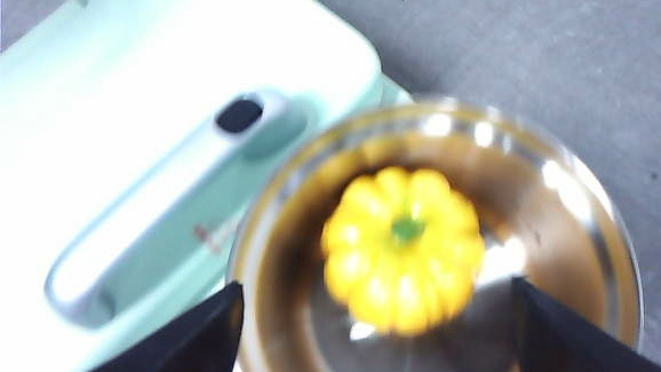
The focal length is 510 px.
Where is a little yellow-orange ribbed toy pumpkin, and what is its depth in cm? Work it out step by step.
Location: (400, 250)
Edge pixels: (397, 334), (408, 170)
Size in the image = √((408 − 397)² + (334 − 170)²) = 164 px
True size ≈ 7.7 cm
Depth = focal length × true size ÷ size in the image = 510 × 7.7 ÷ 164 = 23.9 cm
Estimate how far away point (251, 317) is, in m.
0.20
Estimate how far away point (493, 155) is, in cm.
22.1
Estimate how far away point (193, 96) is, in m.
0.28
